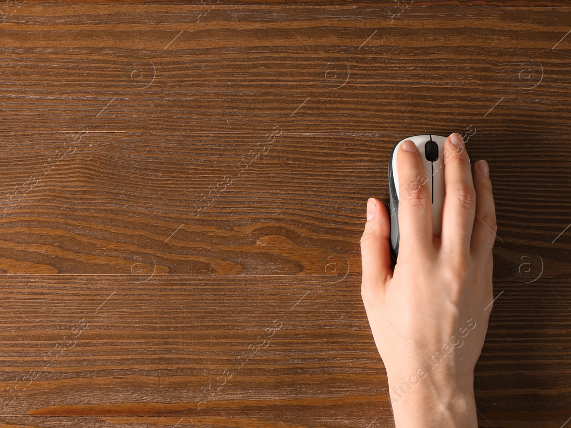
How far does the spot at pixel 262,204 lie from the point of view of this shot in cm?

approximately 44.4 cm

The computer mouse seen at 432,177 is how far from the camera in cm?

approximately 42.3 cm

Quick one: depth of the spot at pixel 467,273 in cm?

approximately 42.1 cm

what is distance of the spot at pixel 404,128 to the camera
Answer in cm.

approximately 44.5 cm

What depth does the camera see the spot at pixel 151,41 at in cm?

approximately 45.1 cm

